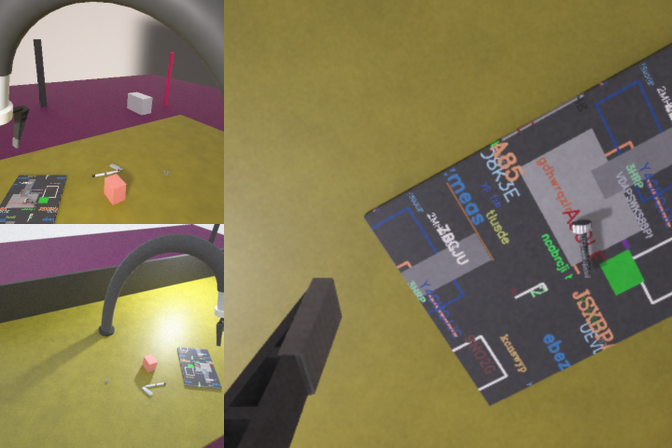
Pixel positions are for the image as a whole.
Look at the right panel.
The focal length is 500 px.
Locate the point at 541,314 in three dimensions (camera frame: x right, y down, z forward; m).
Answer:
(0.060, 0.058, 0.315)

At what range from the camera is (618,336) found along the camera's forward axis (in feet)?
1.04

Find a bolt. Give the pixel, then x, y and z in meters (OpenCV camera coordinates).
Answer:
(584,252), at (0.082, 0.017, 0.292)

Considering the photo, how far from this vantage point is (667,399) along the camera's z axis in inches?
13.34

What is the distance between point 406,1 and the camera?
0.28 meters

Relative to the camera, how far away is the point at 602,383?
0.34 meters

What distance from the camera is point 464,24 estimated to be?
27.6cm

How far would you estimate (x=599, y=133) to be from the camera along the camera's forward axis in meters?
0.28

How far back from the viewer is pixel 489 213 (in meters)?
0.30

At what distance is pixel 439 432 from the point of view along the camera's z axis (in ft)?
1.18

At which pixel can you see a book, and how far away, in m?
(611, 169), 0.284 m
